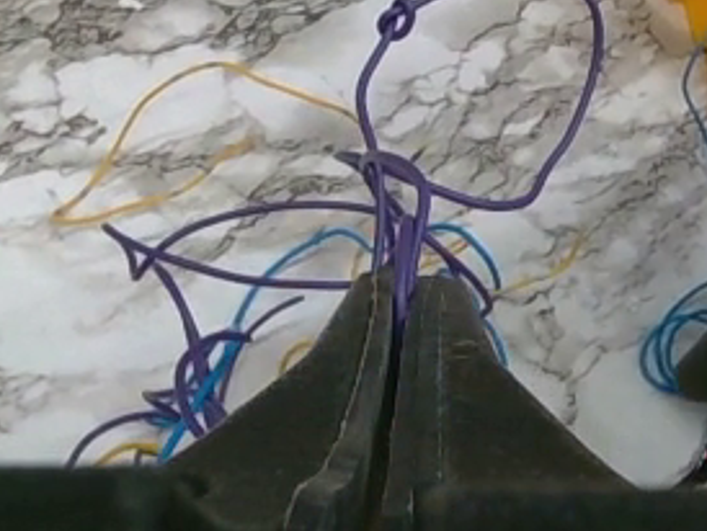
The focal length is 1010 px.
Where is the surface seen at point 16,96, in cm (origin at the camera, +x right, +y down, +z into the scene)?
(-11.0, -5.6, 34.1)

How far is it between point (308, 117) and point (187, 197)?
5.7 centimetres

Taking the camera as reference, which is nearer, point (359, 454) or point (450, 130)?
point (359, 454)

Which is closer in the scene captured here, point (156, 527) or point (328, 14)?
point (156, 527)

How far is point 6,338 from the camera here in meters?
0.304

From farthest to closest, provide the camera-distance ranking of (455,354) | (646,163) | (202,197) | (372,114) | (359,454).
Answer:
(646,163)
(372,114)
(202,197)
(455,354)
(359,454)

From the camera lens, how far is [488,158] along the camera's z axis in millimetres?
384

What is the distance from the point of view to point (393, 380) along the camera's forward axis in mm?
106

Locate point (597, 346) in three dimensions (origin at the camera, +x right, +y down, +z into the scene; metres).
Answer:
(0.087, 0.029, 0.357)

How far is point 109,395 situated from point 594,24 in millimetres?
262

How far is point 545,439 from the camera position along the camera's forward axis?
8.6 cm

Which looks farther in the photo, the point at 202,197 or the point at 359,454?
the point at 202,197

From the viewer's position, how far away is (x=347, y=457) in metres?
0.083

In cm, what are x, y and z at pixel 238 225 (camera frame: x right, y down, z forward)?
(-3.7, -1.4, 34.1)

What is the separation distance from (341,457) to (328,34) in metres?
0.324

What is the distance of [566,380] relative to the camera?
1.140 ft

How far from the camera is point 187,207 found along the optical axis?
0.339 meters

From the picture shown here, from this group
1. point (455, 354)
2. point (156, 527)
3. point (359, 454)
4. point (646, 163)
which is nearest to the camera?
point (156, 527)

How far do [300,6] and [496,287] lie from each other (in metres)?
0.135

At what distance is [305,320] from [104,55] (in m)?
0.118

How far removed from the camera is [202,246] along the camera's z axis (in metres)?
0.334

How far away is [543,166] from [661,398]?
99mm

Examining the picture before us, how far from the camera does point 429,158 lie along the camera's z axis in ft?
1.233
